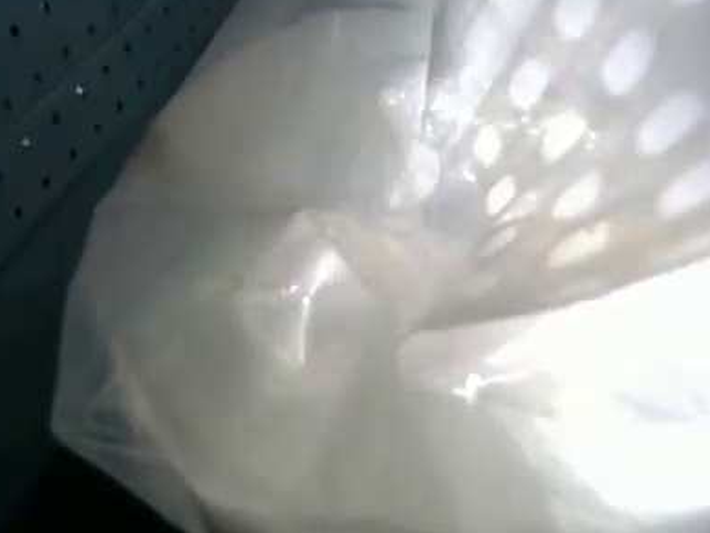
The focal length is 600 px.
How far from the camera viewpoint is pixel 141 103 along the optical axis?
0.395 metres

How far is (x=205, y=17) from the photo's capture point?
1.462ft

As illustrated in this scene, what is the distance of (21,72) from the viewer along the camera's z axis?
0.306 m

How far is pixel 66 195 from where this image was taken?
0.344 meters

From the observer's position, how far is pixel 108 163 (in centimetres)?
36.1

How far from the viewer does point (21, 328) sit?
0.289 m

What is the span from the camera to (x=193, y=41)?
43.6cm

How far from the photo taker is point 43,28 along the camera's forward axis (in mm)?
314

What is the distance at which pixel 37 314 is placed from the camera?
29.5cm
